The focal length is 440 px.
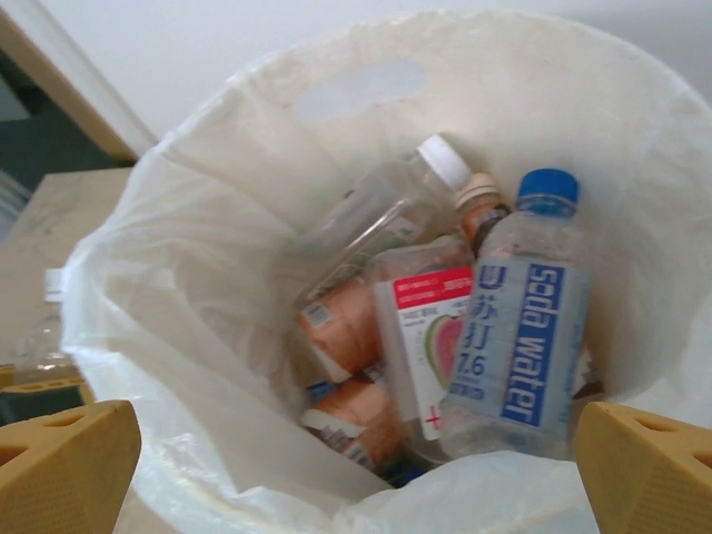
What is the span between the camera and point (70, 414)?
84 millimetres

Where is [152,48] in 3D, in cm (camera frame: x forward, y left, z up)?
(56.9, 26.2, 28.3)

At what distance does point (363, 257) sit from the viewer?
12.22 inches

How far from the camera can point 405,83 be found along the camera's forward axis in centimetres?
28.2

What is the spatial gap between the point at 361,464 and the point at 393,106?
23.7 centimetres

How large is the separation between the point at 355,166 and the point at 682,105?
20.5cm

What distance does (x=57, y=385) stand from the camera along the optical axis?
0.24 m

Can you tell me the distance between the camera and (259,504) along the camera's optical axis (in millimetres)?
130

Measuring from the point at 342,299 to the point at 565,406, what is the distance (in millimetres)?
156

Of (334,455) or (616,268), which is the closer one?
(616,268)

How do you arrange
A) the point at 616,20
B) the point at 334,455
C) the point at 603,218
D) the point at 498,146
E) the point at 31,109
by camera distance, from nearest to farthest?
1. the point at 603,218
2. the point at 334,455
3. the point at 498,146
4. the point at 616,20
5. the point at 31,109

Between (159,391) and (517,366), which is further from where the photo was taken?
(517,366)

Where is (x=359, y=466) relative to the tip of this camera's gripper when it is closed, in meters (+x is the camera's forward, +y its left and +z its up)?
(0.178, -0.003, -0.092)

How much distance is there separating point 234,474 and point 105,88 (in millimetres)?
690

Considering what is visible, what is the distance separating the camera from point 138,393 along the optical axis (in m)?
0.16

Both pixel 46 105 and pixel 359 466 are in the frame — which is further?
pixel 46 105

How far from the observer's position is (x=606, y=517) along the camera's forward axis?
8.3cm

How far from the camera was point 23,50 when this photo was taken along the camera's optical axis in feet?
1.99

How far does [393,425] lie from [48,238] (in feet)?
2.27

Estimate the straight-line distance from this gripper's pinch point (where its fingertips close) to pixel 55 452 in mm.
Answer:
54

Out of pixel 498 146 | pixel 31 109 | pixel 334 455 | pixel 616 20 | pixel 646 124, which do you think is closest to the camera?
pixel 646 124

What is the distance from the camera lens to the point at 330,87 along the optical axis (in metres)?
0.28

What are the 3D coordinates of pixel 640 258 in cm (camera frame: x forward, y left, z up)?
(21.7, -14.3, 0.3)

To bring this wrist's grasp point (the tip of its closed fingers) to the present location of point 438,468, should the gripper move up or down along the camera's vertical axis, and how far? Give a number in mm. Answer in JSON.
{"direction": "down", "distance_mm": 34}

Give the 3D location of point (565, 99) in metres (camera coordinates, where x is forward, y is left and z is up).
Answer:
(0.231, -0.113, 0.087)

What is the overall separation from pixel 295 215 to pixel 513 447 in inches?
8.36

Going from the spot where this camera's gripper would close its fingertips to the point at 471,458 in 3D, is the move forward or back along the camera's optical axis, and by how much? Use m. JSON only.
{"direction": "forward", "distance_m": 0.054}
